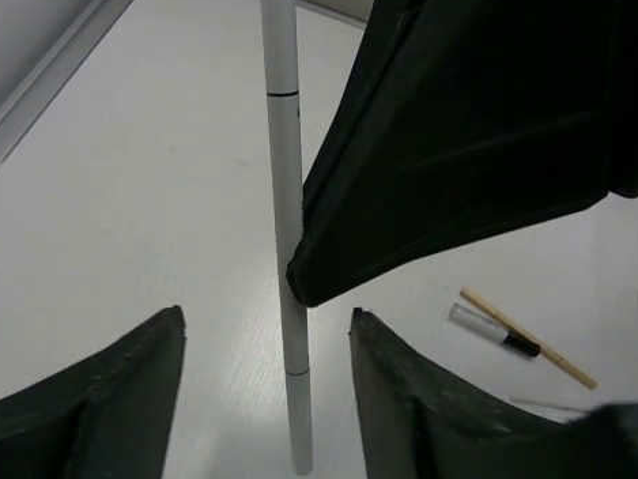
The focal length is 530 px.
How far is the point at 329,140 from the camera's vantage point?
0.13 metres

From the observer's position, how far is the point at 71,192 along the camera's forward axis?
1.665 ft

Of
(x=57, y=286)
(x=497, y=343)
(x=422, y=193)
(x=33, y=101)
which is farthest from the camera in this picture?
(x=33, y=101)

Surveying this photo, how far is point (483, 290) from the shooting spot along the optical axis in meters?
0.55

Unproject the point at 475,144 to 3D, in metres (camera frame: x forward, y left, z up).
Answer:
(0.127, -0.036, 0.022)

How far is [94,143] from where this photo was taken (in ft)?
1.77

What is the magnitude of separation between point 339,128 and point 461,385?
0.222 feet

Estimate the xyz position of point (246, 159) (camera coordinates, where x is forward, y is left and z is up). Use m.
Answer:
(0.569, 0.077, 0.085)

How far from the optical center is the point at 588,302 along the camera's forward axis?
56.3cm

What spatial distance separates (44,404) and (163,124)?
529mm

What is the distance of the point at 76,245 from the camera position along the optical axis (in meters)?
0.48

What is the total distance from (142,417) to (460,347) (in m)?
0.44

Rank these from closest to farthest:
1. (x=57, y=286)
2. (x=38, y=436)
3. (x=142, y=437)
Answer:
(x=38, y=436)
(x=142, y=437)
(x=57, y=286)

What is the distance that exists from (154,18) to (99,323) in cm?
39.7

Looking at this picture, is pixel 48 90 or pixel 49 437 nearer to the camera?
pixel 49 437

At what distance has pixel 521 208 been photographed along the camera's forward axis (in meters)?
0.14

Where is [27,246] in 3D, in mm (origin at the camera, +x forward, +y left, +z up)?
(472, 266, -7)

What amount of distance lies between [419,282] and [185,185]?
0.836 feet

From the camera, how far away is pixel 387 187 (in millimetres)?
126

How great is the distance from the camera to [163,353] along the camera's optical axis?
0.12 m

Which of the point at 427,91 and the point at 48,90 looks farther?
the point at 48,90

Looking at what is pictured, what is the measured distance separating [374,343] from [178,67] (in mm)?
576

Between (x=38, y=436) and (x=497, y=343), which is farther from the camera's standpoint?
(x=497, y=343)
